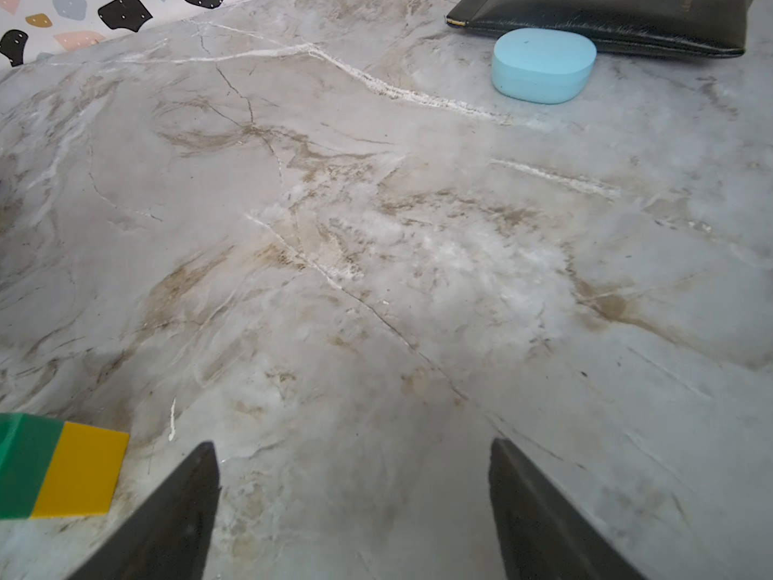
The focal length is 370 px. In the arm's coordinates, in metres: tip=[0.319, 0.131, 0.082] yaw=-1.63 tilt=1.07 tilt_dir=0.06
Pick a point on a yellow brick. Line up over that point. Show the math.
Yellow brick: at (79, 483)
Where the gripper would land: (392, 481)
Offset right in the image ≈ -0.130 m
Offset up in the image ≈ -0.002 m
Image right, in the arm's axes = (cos(yaw), sin(yaw)) = (cos(-1.63), sin(-1.63)) = (-0.059, -0.998)
Image up, in the arm's axes = (-sin(yaw), cos(yaw)) = (0.998, -0.059)
Move = offset right × image right + offset up × image up = -0.130 × (-0.059, -0.998) + (-0.002) × (0.998, -0.059) = (0.006, 0.130) m
Goal = tip + move = (0.319, 0.131) + (0.006, 0.130) = (0.325, 0.261) m
Distance to move = √(0.006² + 0.130²) = 0.130 m
Lined up already (within 0.02 m)? 0.130 ≥ 0.02, so no
